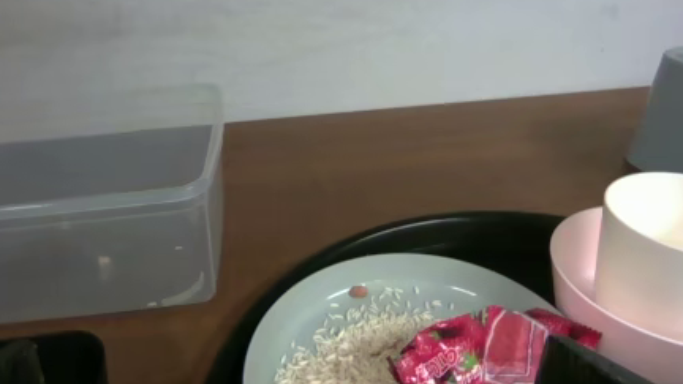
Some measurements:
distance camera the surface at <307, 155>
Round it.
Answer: about 21 in
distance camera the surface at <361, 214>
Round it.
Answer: about 17 in
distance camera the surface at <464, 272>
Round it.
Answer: about 14 in
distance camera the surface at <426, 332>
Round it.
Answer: about 10 in
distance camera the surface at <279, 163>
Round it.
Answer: about 21 in
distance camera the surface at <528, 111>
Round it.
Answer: about 24 in
